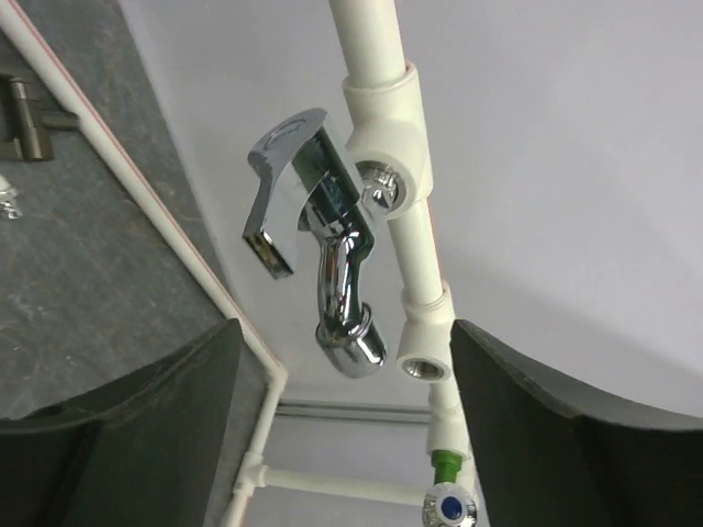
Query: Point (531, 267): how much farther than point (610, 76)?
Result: Point (531, 267) is more remote from the camera than point (610, 76) by 145 mm.
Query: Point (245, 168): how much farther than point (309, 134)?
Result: Point (245, 168) is more remote from the camera than point (309, 134) by 516 mm.
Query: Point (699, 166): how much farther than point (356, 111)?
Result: Point (699, 166) is more remote from the camera than point (356, 111) by 315 mm.
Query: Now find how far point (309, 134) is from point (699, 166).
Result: The distance from point (699, 166) to point (309, 134) is 577 mm.
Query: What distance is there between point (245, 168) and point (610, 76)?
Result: Measured point to point, point (245, 168) and point (610, 76) are 484 mm apart.
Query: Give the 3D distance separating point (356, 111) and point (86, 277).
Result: The actual distance between point (356, 111) and point (86, 277) is close to 414 mm.
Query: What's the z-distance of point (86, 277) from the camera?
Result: The distance between the lens and point (86, 277) is 470 mm.
